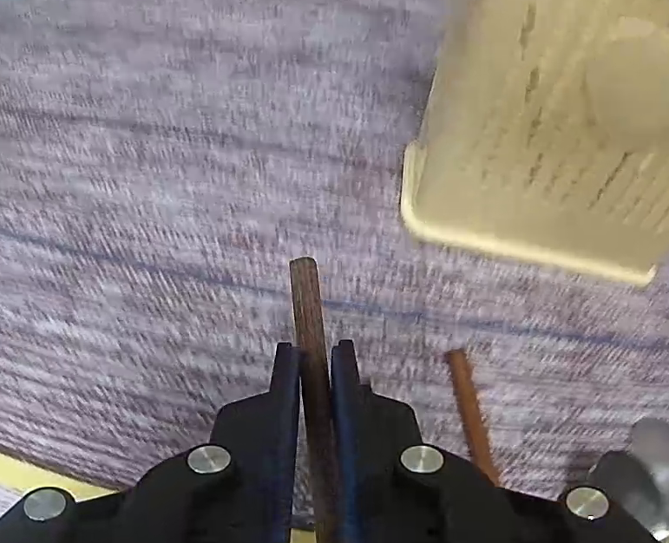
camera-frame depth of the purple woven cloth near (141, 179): 22 centimeters
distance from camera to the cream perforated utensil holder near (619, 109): 16 centimeters
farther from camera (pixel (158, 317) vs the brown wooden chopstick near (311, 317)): Pixel (158, 317)
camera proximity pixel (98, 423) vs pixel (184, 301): Pixel (98, 423)
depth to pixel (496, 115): 17 centimeters
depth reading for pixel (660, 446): 18 centimeters
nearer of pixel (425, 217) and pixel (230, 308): Pixel (230, 308)
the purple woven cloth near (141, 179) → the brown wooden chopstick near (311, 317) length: 12 centimeters
